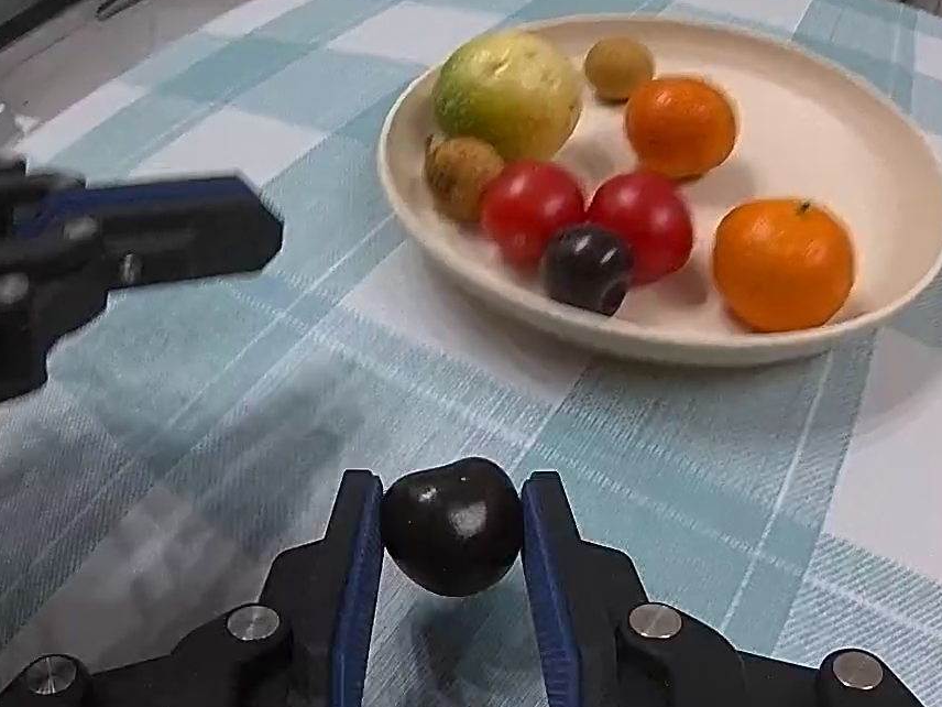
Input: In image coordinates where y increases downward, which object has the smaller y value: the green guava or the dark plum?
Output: the green guava
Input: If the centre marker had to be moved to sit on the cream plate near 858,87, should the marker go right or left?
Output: right
